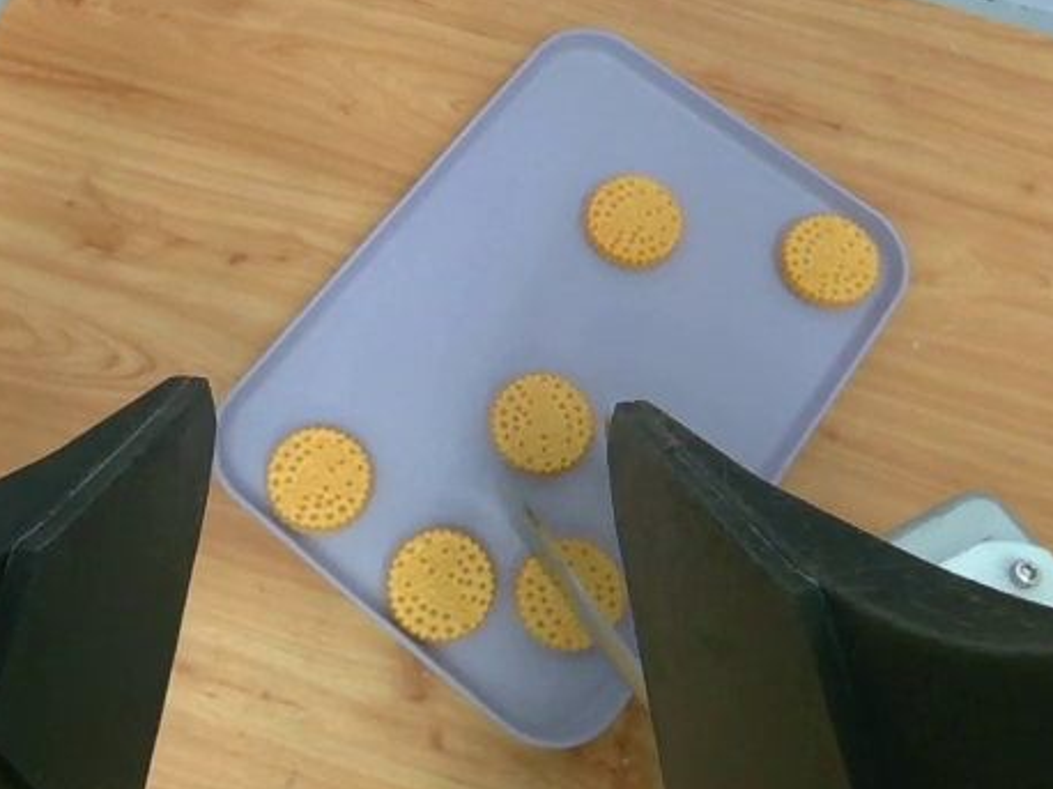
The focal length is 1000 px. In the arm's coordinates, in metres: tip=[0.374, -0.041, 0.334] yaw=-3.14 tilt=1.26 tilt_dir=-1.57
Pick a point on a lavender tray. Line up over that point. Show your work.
Lavender tray: pixel (456, 281)
Spot straight below the gripper: (394, 600)
Offset right in the image ≈ 0.025 m
Offset up in the image ≈ 0.152 m
Image right, in the arm's axes = (cos(yaw), sin(yaw)) = (cos(-3.14), sin(-3.14)) = (-1.000, -0.002)
Image up, in the arm's axes = (-sin(yaw), cos(yaw)) = (0.002, -1.000)
Move = offset right × image right + offset up × image up = 0.025 × (-1.000, -0.002) + 0.152 × (0.002, -1.000) = (-0.025, -0.152) m
Goal = tip + move = (0.374, -0.041) + (-0.025, -0.152) = (0.349, -0.193) m
Distance to move = √((-0.025)² + (-0.152)²) = 0.154 m
Lined up to begin with (within 0.02 m)? 0.154 ≥ 0.02, so no
